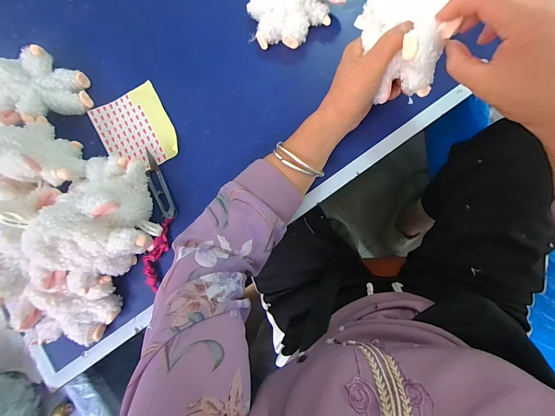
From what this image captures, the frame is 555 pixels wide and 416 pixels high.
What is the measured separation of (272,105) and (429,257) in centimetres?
38.5

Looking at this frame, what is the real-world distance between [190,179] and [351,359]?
293mm

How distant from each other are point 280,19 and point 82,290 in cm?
42.1

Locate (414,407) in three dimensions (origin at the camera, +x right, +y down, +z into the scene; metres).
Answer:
(0.109, 0.159, 0.223)

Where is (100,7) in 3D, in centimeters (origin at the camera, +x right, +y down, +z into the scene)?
(-26.8, -30.4, 42.4)

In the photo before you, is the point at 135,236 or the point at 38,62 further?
the point at 38,62

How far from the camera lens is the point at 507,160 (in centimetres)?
42.0

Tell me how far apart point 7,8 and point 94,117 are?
9.75 inches

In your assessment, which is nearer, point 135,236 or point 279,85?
point 135,236

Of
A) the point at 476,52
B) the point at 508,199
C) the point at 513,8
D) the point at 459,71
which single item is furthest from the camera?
the point at 508,199

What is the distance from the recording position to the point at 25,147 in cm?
33.1

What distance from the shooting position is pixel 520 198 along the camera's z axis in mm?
409

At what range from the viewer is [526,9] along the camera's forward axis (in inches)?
8.13

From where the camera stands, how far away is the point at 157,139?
40.3cm

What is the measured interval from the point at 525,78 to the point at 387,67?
119mm

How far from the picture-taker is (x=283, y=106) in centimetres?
39.3

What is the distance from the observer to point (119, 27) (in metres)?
0.418

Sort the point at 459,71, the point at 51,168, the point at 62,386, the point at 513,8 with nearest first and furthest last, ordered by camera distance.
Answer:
the point at 513,8 < the point at 459,71 < the point at 51,168 < the point at 62,386

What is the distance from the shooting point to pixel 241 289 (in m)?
0.306

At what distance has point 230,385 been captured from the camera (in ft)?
0.727

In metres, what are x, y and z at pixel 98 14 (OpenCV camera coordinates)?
(-0.273, -0.295, 0.426)

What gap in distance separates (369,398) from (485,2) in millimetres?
331
